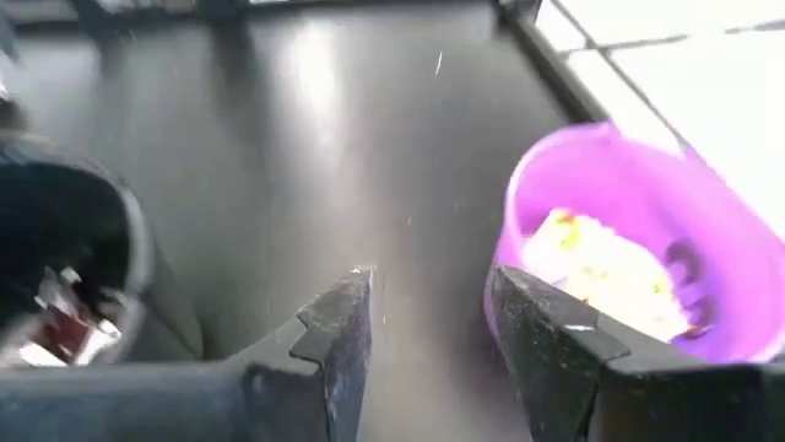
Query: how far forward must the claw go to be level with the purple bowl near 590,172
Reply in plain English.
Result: The purple bowl near 590,172 lies ahead of the gripper tips, along the gripper axis, by 16.9 cm.
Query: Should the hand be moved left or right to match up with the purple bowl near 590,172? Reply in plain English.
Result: With respect to the fingers, the purple bowl near 590,172 is located on the right.
